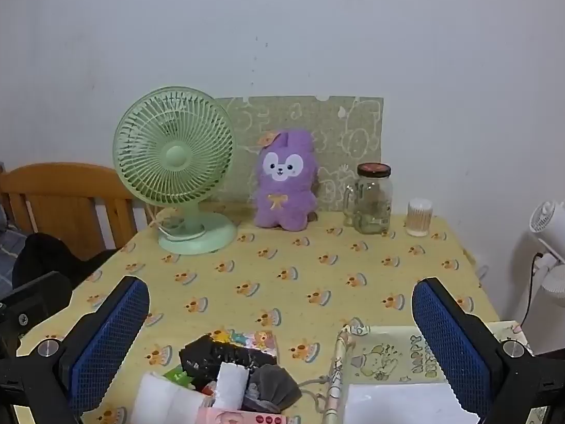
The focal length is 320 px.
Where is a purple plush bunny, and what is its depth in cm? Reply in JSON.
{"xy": [286, 169], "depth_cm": 68.0}
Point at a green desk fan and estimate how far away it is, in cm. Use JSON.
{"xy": [174, 137], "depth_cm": 49.9}
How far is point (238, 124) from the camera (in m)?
0.756
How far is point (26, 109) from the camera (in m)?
0.866
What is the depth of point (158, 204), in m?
0.546
